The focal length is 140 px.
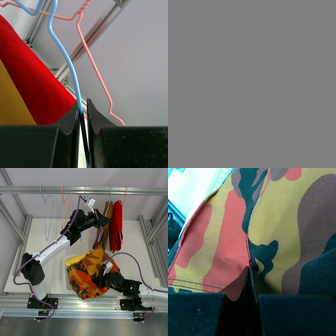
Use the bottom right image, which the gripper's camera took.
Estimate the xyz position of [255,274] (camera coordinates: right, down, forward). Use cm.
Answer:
(0.3, 1.9, 11.4)

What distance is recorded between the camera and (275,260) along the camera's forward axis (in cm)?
11.4

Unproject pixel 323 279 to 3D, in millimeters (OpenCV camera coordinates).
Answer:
(42, 16, 80)

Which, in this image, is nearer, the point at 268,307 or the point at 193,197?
the point at 268,307

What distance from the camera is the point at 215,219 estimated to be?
180 mm

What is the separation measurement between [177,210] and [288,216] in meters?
0.489

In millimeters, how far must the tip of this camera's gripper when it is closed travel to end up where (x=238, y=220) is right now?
58

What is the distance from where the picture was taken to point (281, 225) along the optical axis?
11.6 cm

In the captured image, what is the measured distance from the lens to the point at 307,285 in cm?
8.6

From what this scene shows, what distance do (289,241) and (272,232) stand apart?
0.067ft

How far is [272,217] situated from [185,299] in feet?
0.355

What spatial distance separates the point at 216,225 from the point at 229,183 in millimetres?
64

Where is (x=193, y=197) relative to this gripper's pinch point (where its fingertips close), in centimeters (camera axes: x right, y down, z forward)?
(-18.7, -19.6, 29.5)

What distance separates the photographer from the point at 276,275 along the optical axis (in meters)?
0.107

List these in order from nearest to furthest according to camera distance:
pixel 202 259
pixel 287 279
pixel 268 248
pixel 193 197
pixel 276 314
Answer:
pixel 276 314
pixel 287 279
pixel 268 248
pixel 202 259
pixel 193 197

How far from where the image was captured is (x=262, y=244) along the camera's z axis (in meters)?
0.128

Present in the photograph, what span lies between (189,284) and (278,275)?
3.68 inches

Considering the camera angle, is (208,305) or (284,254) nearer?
(208,305)

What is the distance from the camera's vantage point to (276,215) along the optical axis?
0.123 metres

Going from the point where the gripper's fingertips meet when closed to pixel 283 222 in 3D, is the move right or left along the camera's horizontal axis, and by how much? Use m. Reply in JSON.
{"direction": "right", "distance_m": 0.029}

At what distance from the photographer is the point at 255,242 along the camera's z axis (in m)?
0.136

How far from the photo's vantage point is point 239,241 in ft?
0.492

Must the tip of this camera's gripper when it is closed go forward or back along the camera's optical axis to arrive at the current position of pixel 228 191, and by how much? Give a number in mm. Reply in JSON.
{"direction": "forward", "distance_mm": 36}

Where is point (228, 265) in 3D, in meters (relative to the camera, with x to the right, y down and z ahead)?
(-0.025, 0.014, 0.144)

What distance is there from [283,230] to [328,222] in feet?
0.112

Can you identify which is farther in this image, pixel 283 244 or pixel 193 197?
pixel 193 197

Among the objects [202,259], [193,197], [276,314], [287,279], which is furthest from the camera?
[193,197]
